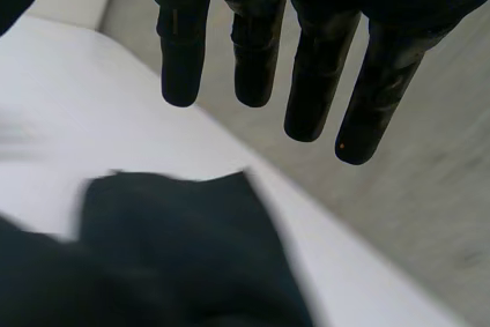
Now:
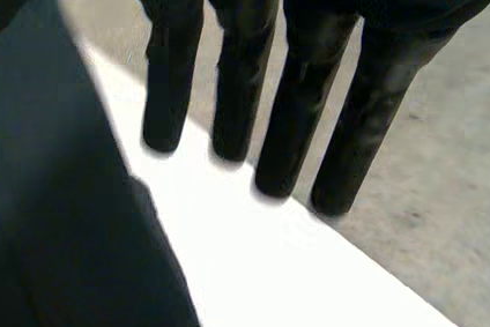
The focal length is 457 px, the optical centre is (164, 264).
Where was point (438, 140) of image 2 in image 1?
out of view
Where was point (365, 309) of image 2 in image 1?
out of view
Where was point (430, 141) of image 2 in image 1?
out of view
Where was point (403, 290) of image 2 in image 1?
[458, 326]
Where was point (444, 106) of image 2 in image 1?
out of view
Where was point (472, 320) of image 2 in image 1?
out of view
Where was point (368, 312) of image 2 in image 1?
out of view
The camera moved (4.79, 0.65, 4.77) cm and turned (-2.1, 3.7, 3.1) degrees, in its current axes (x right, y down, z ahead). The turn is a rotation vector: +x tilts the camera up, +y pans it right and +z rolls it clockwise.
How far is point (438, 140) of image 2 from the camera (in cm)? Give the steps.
In image 1: out of view, so can't triangulate
Depth by eye: about 52.9 cm
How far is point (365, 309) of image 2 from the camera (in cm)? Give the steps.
In image 1: out of view, so can't triangulate
Depth by eye: about 47.7 cm
